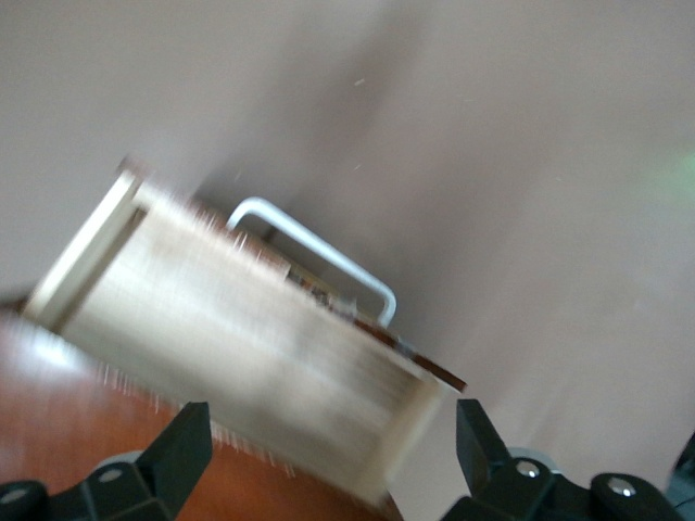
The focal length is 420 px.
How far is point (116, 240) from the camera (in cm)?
33.7
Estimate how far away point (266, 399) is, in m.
0.382
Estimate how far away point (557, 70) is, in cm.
58.2
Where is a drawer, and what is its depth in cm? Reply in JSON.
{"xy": [250, 347], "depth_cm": 37.9}
